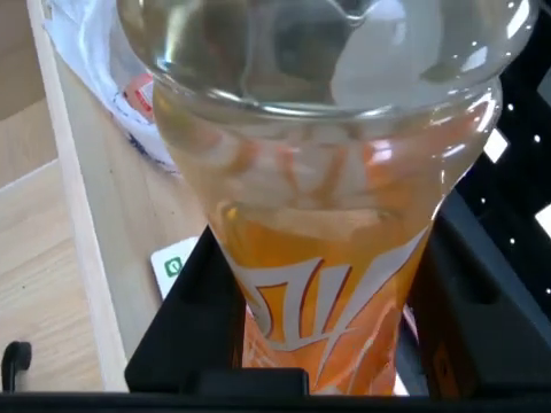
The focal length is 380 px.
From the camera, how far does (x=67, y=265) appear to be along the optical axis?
1.115ft

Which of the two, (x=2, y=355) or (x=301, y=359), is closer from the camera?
(x=301, y=359)

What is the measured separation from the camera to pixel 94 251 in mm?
337

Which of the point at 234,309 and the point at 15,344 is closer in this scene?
the point at 234,309

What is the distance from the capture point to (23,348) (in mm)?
320

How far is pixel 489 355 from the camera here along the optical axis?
6.5 centimetres

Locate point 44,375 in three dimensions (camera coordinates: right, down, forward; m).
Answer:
(-0.184, 0.135, 0.311)

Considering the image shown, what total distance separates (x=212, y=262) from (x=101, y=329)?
259mm

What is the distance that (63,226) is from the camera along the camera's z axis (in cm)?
35.6

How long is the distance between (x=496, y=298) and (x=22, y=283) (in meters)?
0.39

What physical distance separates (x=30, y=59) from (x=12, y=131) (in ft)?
0.74

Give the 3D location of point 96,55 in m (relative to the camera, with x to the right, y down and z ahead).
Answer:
(-0.237, -0.202, 0.516)

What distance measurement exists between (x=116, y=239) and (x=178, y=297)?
317 millimetres

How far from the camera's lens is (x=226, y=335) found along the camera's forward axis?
0.247 feet

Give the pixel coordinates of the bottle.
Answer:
[317, 264]

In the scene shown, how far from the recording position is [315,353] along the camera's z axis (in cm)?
9.4

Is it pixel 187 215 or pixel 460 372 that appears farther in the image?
pixel 187 215

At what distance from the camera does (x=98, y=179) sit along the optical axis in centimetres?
39.8
